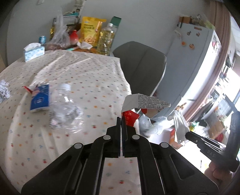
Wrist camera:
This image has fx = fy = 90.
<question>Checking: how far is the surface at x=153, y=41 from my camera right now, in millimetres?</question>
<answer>913 millimetres</answer>
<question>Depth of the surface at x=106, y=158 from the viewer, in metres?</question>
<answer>0.129 metres</answer>
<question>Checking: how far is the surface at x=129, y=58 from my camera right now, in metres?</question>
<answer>0.729 metres</answer>
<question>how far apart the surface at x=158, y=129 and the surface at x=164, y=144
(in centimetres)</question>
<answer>95.6 centimetres</answer>
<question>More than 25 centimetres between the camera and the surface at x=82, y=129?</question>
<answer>No</answer>
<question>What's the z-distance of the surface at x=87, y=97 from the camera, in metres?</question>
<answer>0.230 metres</answer>
